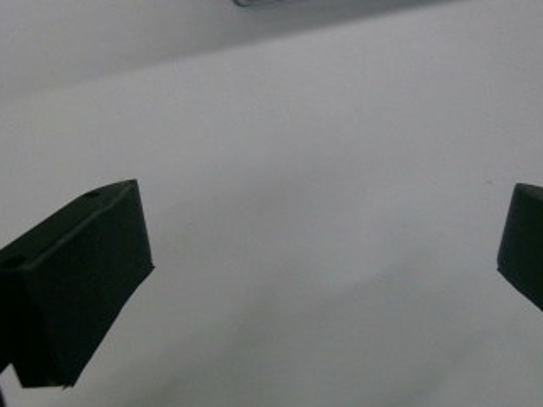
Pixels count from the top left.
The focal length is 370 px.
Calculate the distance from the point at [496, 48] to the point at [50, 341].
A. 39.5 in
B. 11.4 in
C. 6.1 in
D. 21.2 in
B
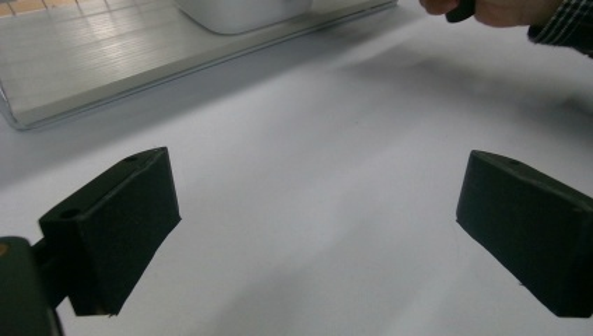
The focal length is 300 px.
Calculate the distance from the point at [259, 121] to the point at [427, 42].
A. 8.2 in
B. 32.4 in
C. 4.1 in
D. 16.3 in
A
